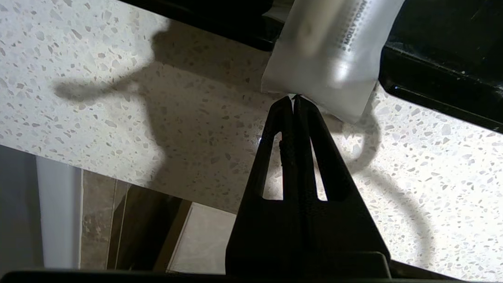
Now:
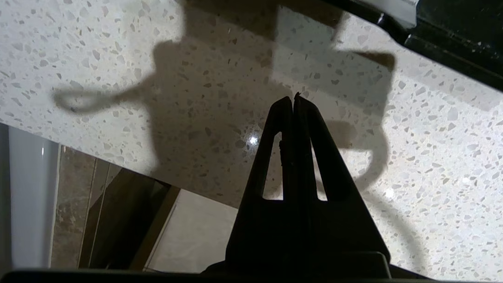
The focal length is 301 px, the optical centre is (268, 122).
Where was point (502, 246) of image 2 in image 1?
[502, 241]
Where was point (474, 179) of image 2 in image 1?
[470, 184]
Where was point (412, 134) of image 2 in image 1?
[410, 149]
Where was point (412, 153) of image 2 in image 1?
[412, 165]
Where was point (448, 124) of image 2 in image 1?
[442, 138]
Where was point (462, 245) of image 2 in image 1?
[465, 242]
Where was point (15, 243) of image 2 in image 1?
[46, 254]
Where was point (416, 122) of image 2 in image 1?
[413, 138]
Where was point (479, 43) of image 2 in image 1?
[463, 72]
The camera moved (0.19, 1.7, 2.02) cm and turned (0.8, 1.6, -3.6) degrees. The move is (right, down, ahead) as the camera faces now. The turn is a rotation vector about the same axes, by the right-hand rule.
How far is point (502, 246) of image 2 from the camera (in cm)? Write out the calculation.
In image 1: (502, 241)
Lens distortion: small
With the camera's turn undone = (502, 241) rotated by (-0.8, -1.6, 3.6) degrees = (482, 257)
Parallax in x = 482 - 502 = -20 px
Pixels from centre = 482 - 268 = 214 px
Depth = (focal length * move right - pixels from centre * move ahead) / parallax = (301 * 0.19 - 214 * 2.02) / (-20) = (57.19 - 432.28) / (-20) = -375.09 / (-20) = 18.8 cm
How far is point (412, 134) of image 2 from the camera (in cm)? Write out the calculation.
In image 1: (410, 149)
Lens distortion: small
With the camera's turn undone = (410, 149) rotated by (-0.8, -1.6, 3.6) degrees = (398, 161)
Parallax in y = 161 - 134 = 27 px
Pixels from centre = 161 - 122 = 39 px
Depth = (focal length * move down - pixels from centre * move ahead) / parallax = (301 * 1.7 - 39 * 2.02) / 27 = (511.7 - 78.78) / 27 = 432.92 / 27 = 16.0 cm
